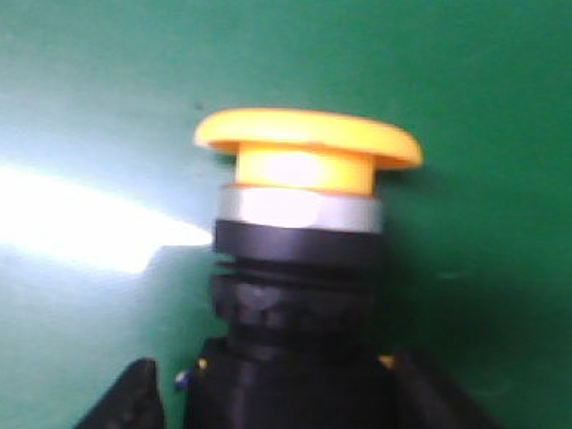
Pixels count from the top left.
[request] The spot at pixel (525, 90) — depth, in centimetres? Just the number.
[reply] 15.1
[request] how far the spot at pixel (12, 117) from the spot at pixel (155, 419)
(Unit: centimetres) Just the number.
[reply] 7.5
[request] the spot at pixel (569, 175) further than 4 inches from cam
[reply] Yep
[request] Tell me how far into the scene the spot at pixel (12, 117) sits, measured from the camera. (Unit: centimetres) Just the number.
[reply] 14.6
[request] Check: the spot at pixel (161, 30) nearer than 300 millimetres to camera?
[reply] Yep
